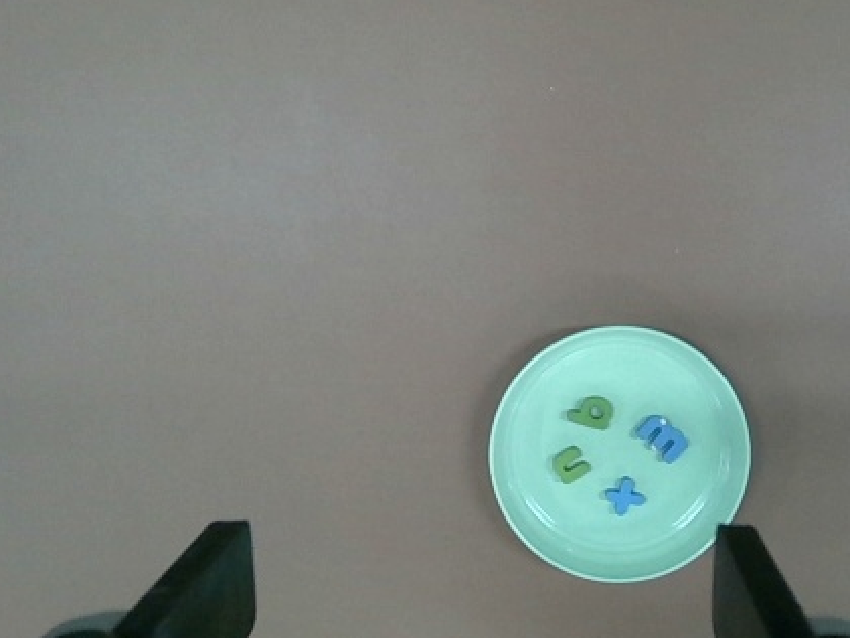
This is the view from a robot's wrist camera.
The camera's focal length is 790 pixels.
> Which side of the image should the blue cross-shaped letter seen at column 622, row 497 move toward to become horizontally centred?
left
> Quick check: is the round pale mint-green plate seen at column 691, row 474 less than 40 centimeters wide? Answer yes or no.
Yes
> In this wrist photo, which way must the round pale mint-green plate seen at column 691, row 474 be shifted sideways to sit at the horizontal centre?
left
